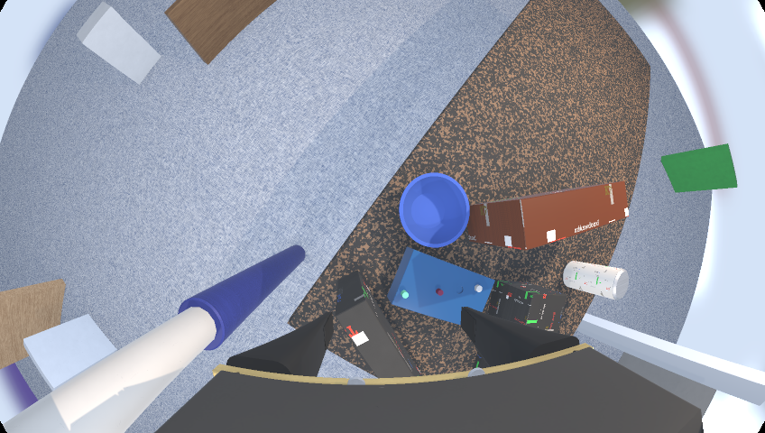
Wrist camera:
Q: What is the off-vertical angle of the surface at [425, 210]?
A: 90°
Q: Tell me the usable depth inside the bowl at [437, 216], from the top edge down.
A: 3.5 cm
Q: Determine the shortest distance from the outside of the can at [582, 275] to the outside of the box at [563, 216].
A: 8.6 cm
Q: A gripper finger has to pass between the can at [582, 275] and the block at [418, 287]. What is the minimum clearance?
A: 18.8 cm
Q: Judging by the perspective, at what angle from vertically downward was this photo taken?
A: 8°
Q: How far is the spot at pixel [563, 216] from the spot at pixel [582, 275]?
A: 20.7 cm
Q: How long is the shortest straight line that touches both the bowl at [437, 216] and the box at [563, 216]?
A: 1.0 cm
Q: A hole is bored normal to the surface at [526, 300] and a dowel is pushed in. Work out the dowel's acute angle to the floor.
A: 1°
